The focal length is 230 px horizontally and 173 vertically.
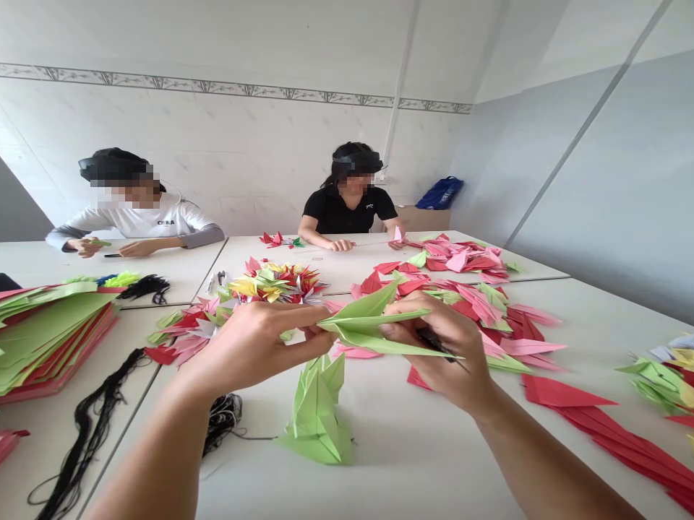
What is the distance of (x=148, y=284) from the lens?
1.952 ft

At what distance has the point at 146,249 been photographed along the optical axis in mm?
805

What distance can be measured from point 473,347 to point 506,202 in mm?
1993

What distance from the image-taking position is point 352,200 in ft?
3.955

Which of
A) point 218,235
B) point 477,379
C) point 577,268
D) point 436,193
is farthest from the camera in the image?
point 436,193

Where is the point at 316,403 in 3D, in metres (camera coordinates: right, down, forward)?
(-0.044, 0.267, 0.316)

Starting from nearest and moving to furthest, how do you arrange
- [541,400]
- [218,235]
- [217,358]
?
1. [217,358]
2. [541,400]
3. [218,235]

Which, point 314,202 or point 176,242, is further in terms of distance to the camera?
point 314,202

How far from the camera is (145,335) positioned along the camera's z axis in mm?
445

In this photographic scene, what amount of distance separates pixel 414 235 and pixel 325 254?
521mm

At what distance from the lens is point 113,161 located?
0.782 m

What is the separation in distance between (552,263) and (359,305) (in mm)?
1992

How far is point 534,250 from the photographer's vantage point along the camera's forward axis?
1687 mm

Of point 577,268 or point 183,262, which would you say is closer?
point 183,262

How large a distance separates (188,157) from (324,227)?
46.37 inches

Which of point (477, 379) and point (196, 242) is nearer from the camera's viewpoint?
point (477, 379)

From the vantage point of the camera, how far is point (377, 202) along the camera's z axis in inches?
50.70

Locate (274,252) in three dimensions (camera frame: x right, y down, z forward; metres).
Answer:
(-0.301, -0.044, 0.919)

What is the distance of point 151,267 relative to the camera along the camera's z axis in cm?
72.6

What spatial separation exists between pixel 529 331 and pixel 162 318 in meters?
0.826

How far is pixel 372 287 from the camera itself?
2.130 ft

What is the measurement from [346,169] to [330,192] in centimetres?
23.6

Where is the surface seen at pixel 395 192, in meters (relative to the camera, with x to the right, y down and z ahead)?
(0.455, -0.852, 2.231)
